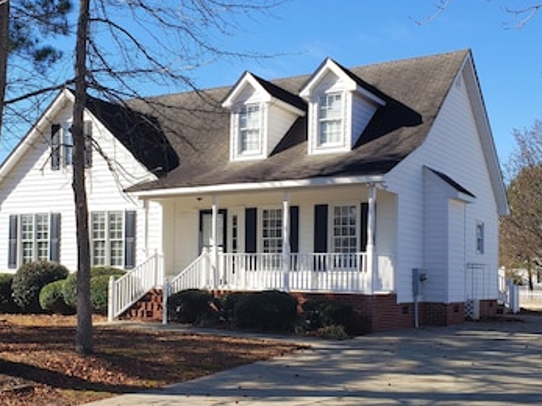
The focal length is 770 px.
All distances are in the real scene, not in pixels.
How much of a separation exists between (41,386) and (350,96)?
14.2 metres

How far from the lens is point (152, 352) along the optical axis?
13.7 meters

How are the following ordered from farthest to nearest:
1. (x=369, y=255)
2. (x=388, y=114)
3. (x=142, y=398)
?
(x=388, y=114)
(x=369, y=255)
(x=142, y=398)

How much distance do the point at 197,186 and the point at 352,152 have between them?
4.47m

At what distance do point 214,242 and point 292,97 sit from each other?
573cm

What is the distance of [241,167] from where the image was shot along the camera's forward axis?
23.1m

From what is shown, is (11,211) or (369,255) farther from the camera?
(11,211)

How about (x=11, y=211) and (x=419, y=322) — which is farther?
(x=11, y=211)

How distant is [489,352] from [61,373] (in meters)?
9.04

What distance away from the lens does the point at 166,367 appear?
40.2 ft

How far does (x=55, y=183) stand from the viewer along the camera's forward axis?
26456mm

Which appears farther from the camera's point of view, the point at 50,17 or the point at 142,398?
the point at 50,17

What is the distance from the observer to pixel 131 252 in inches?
966

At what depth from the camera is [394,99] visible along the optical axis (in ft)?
78.4

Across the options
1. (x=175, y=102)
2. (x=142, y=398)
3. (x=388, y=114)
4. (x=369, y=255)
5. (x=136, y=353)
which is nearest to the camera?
(x=142, y=398)

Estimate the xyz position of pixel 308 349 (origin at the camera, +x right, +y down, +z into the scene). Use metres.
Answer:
(0.76, 2.97, 15.57)

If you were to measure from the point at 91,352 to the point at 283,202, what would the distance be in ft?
33.9

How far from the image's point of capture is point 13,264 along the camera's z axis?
88.6ft

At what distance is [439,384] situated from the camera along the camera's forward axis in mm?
11620

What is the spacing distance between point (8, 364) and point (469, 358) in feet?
28.2

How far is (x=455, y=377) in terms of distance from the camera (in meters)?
12.4

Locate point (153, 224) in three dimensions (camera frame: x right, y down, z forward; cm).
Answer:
(-378, 68, 2455)

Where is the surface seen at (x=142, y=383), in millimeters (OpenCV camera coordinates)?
(-1867, 2632, 10966)
